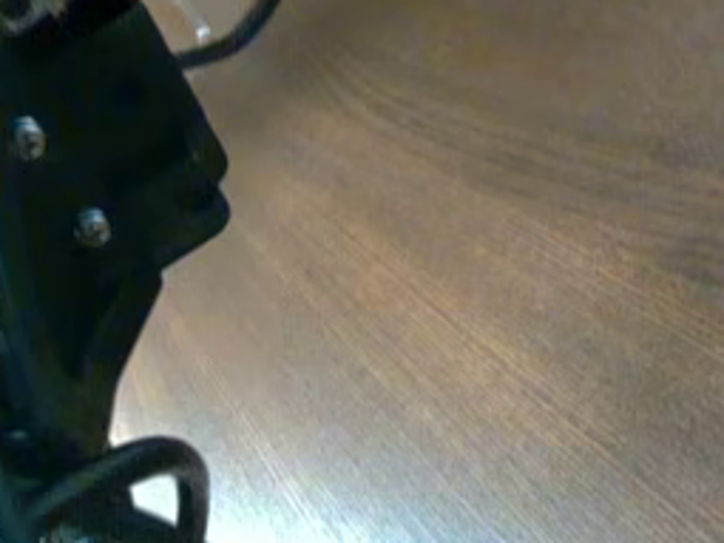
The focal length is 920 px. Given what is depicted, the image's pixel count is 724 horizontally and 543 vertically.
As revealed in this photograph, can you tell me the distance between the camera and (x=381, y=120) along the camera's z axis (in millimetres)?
562

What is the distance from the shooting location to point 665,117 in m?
0.381

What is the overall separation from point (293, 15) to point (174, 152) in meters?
0.625

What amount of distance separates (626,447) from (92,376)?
0.209 metres

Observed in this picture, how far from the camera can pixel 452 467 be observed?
1.161 feet

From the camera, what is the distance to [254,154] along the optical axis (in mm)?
683

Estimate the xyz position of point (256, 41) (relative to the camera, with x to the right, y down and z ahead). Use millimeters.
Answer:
(-94, -200, 827)

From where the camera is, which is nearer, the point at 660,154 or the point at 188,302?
the point at 660,154

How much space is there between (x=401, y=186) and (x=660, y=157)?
161 mm

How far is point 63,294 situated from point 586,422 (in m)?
0.217

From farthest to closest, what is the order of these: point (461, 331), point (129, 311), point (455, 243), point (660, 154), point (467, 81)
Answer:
point (467, 81)
point (455, 243)
point (461, 331)
point (660, 154)
point (129, 311)

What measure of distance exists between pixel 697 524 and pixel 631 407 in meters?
0.050

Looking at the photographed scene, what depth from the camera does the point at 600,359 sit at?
1.092 ft

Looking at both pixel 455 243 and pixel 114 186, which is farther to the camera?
pixel 455 243

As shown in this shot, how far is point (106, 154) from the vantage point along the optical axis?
18.3 centimetres

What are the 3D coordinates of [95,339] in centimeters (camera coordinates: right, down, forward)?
(-4.5, 1.1, 15.1)

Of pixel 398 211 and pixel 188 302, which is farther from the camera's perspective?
pixel 188 302

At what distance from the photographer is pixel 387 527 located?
361 mm

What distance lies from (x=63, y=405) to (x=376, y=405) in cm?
29.5

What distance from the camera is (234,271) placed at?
0.597 metres

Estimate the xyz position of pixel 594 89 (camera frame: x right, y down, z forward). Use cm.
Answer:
(10.1, -7.8, 42.6)

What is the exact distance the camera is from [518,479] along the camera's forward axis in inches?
12.92

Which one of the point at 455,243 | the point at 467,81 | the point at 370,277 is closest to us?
the point at 455,243
